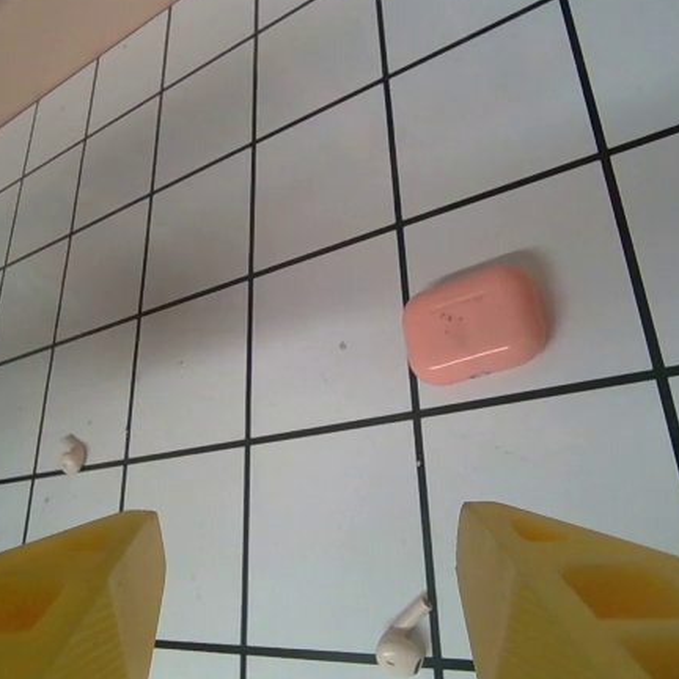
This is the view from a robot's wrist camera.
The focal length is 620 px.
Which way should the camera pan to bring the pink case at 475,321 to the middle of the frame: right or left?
right

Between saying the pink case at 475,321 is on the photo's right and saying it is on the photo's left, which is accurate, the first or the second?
the first

